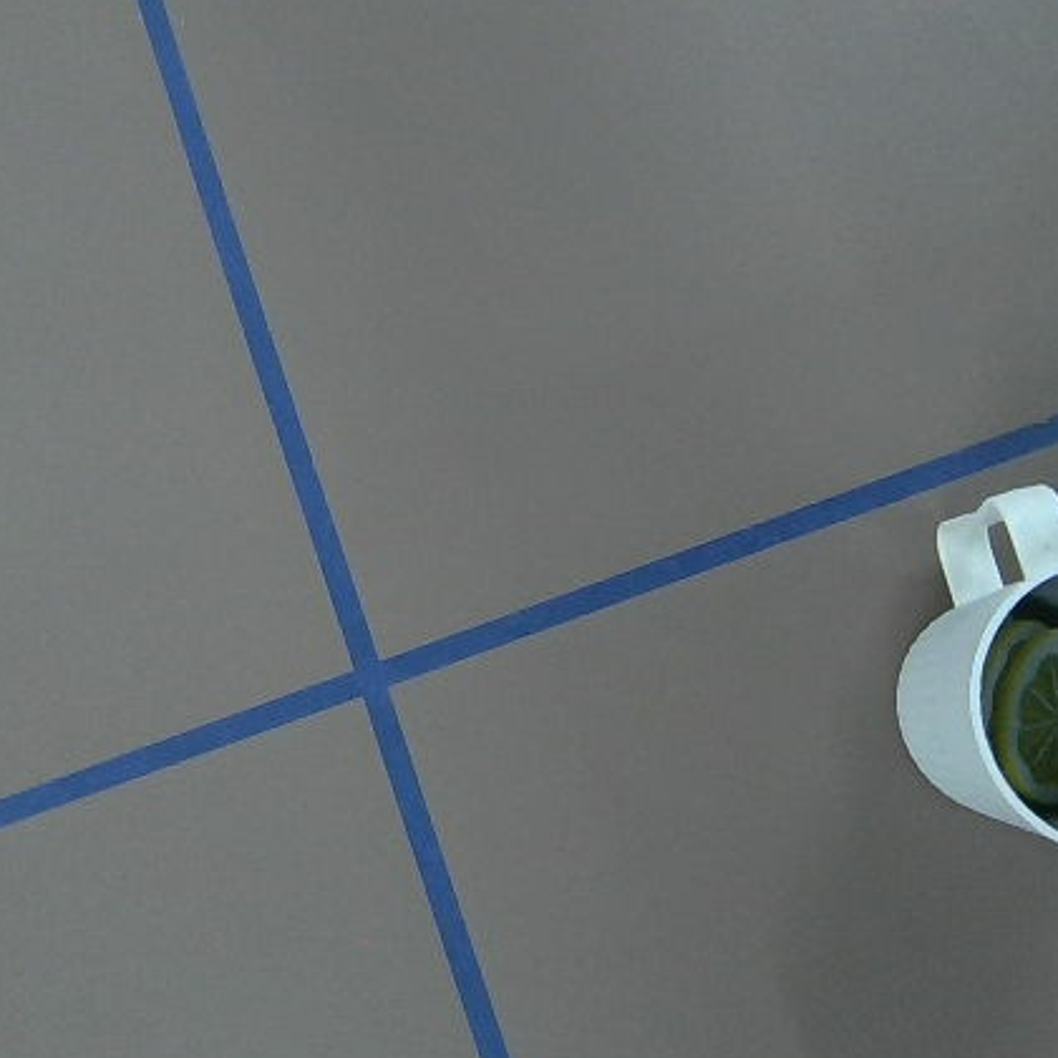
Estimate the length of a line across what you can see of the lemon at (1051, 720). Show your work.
Real size ≈ 6.0 cm
Endpoints: (1051, 628), (1051, 804)
Size in pixels = 804 - 628 = 176 px
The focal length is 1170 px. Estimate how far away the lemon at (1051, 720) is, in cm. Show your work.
Depth = focal length · real size / size in pixels = 1170 · 6.0 / 176 = 39.9 cm
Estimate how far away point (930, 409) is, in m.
0.44
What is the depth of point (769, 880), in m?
0.42
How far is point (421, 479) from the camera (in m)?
0.45
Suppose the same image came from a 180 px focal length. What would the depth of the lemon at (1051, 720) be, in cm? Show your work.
Depth = focal length · real size / size in pixels = 180 · 6.0 / 176 = 6.1 cm
